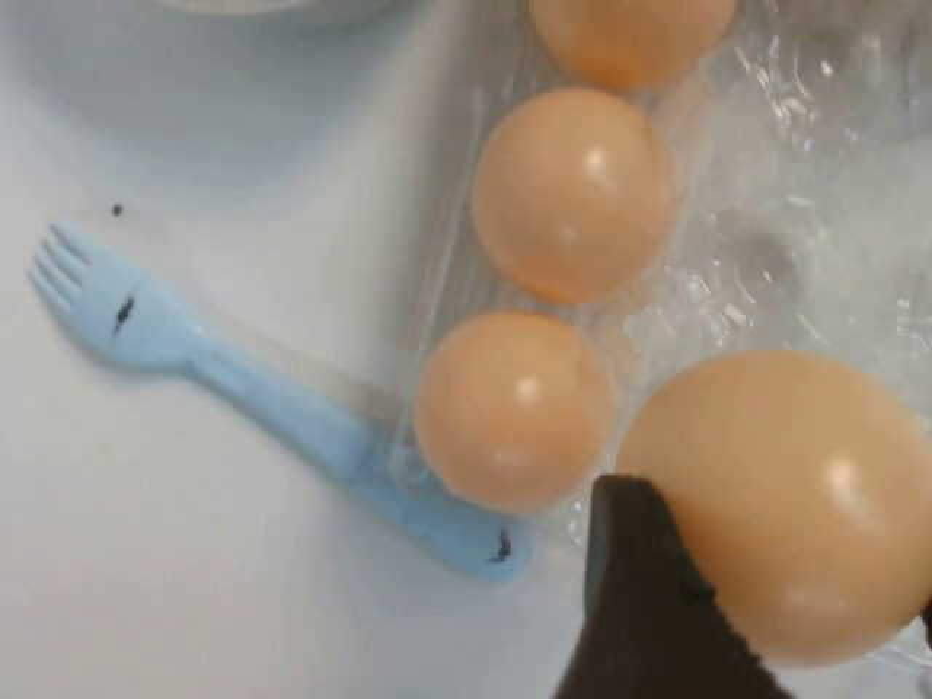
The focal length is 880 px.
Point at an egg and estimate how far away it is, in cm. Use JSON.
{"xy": [788, 462], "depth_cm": 11.6}
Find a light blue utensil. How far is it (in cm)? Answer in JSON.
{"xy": [108, 302], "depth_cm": 25.9}
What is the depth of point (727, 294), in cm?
22.2
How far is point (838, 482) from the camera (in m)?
0.114
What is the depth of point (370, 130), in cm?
25.0
